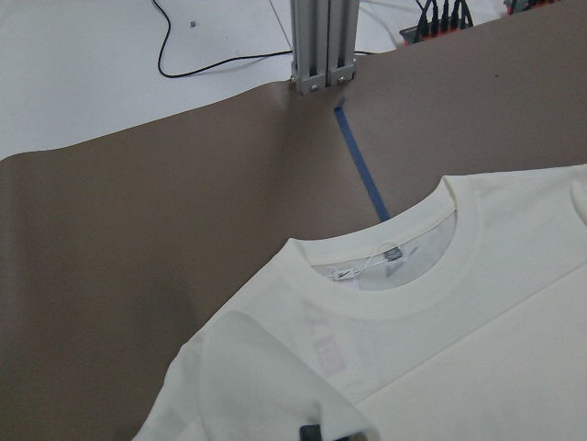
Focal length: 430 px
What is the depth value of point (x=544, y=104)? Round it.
46 centimeters from the camera.
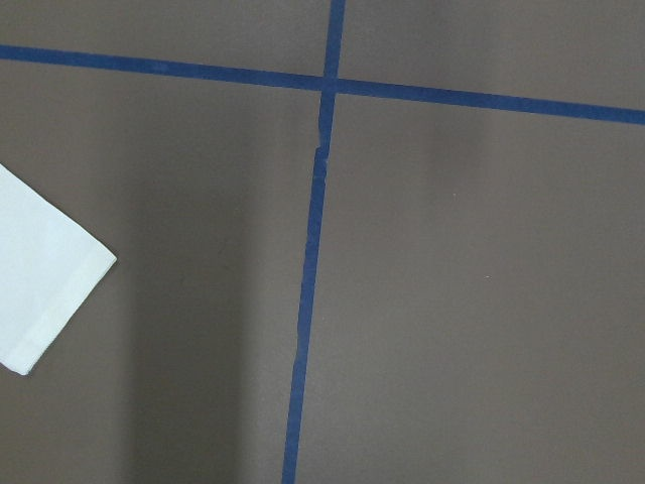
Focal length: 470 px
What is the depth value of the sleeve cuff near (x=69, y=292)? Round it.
34 centimeters from the camera.
